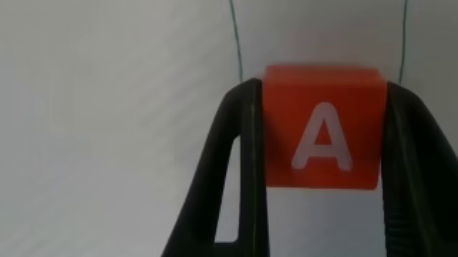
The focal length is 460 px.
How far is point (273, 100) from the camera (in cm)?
10.9
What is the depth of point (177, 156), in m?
0.138
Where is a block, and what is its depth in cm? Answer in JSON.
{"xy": [323, 100], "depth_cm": 10.9}
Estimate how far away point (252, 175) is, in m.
0.092
